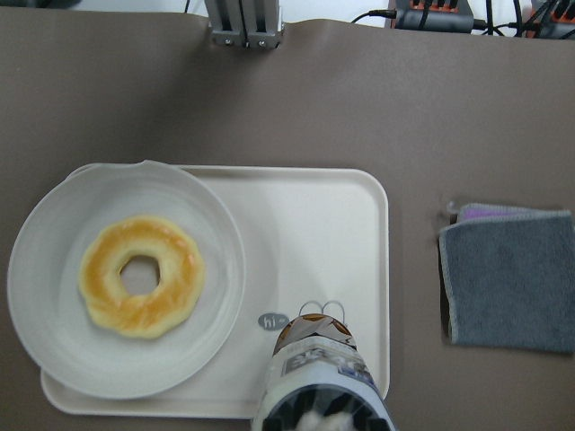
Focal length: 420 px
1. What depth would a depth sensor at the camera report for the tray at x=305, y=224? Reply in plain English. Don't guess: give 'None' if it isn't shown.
It's about 15.8 inches away.
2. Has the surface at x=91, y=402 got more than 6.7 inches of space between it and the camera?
yes
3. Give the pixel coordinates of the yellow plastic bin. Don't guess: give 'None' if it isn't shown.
None
